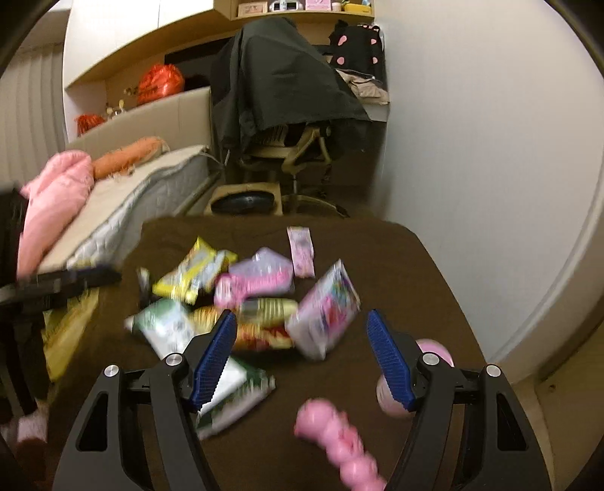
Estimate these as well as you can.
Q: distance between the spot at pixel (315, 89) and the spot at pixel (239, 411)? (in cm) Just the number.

94.4

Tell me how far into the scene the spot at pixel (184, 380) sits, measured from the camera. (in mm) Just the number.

63

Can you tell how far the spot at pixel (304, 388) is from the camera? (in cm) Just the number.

19.7

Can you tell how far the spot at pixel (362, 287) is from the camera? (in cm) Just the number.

30.8

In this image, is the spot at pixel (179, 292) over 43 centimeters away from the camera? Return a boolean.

False

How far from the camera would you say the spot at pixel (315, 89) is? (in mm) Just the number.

722

